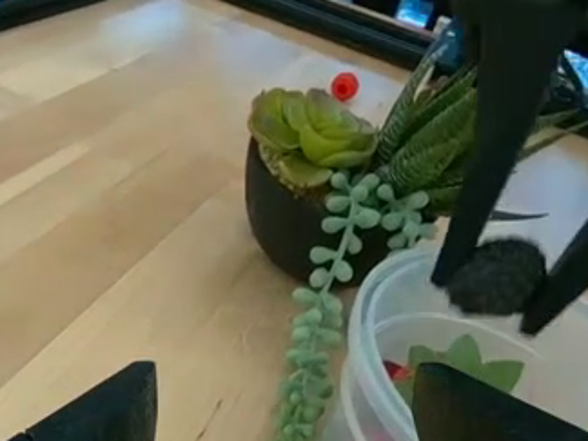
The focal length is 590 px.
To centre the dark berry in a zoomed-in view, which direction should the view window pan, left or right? right
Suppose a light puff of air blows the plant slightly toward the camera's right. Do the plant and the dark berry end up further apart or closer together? closer together
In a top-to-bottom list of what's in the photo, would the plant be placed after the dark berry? no
